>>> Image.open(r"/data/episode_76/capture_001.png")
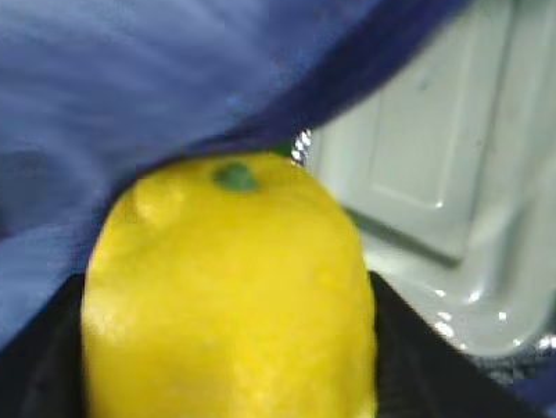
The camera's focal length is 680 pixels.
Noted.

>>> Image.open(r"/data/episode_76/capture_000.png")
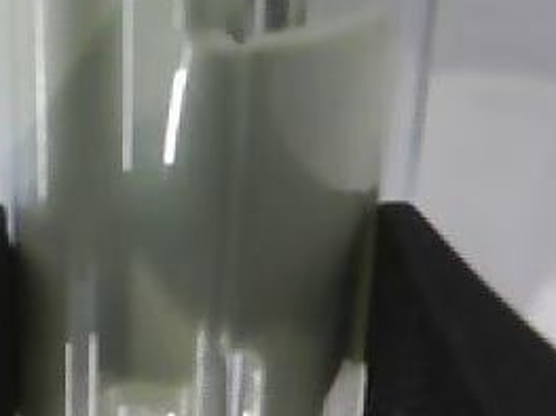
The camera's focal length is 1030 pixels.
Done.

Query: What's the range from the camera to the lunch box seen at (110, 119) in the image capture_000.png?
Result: 3.8 inches
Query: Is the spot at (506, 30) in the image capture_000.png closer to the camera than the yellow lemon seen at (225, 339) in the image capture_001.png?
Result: no
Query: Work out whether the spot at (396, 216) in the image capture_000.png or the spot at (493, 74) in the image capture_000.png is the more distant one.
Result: the spot at (493, 74) in the image capture_000.png
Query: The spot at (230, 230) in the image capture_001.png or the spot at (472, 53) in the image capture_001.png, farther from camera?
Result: the spot at (472, 53) in the image capture_001.png
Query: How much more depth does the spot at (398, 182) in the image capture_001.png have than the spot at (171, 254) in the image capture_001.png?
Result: 7.6 inches
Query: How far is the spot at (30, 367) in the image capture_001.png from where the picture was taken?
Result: 3.4 inches
